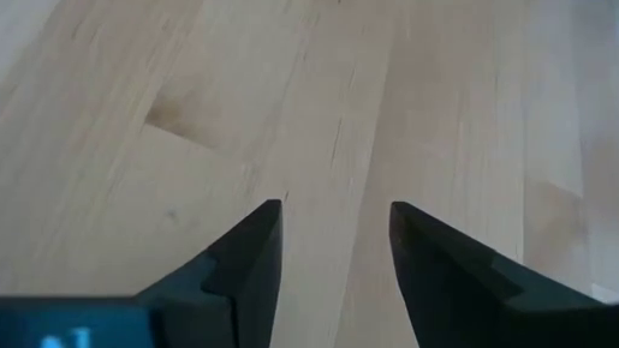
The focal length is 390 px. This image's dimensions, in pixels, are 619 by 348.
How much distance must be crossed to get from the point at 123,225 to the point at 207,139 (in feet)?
0.14

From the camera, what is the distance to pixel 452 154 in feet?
0.66

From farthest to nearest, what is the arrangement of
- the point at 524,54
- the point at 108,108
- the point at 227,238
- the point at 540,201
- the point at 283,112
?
the point at 524,54
the point at 540,201
the point at 283,112
the point at 108,108
the point at 227,238

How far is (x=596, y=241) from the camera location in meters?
0.22

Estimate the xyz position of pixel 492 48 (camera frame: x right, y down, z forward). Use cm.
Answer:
(11.2, -7.7, 24.1)

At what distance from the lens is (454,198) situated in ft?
0.63

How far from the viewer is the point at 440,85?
0.21 m

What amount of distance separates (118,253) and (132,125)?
0.152 feet

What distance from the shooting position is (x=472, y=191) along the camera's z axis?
0.20m

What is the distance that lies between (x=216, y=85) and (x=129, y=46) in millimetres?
37

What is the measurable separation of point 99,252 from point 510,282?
0.12m

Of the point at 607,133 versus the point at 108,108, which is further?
the point at 607,133

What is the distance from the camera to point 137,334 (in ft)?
0.12

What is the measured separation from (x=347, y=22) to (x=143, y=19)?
99 mm

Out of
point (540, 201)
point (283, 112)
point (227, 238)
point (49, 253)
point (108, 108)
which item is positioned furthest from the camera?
point (540, 201)

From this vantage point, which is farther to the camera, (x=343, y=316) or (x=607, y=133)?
(x=607, y=133)

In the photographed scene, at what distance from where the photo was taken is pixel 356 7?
0.20 m

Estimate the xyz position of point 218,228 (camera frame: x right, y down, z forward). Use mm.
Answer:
(-34, 20, 143)

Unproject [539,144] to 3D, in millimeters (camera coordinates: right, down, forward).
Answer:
(134, -17, 231)

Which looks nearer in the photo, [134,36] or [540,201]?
[134,36]

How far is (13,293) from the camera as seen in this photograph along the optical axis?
0.11 meters

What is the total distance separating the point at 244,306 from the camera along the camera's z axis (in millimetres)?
66

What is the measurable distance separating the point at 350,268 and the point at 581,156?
0.18 m
